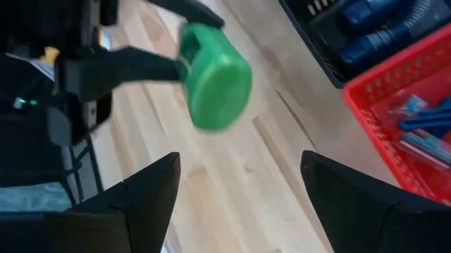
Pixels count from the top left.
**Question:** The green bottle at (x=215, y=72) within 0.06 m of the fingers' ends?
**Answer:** yes

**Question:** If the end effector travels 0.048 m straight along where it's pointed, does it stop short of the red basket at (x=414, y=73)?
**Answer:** yes

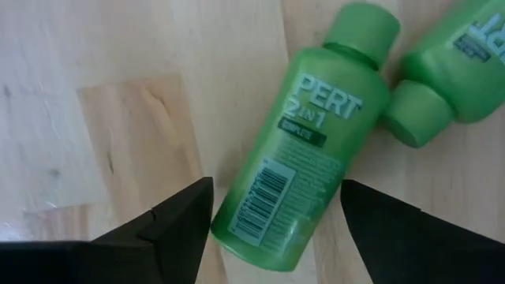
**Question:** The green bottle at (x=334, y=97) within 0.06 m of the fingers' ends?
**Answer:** yes

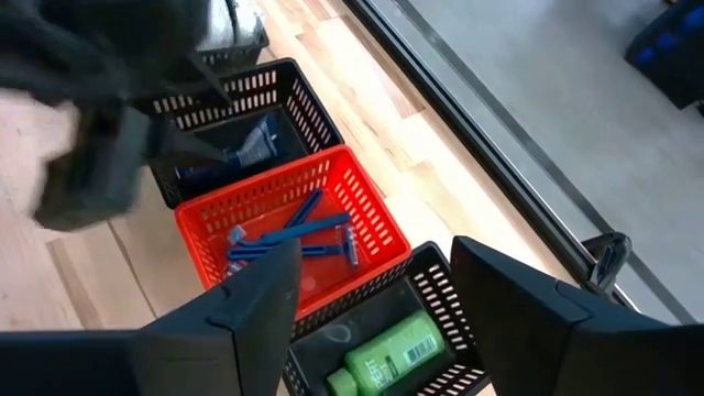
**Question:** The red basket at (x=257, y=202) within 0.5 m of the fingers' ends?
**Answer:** yes

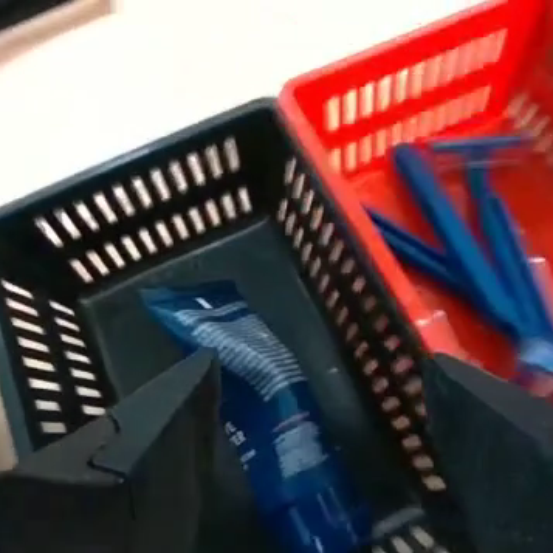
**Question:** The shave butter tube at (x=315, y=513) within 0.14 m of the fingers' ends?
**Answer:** yes

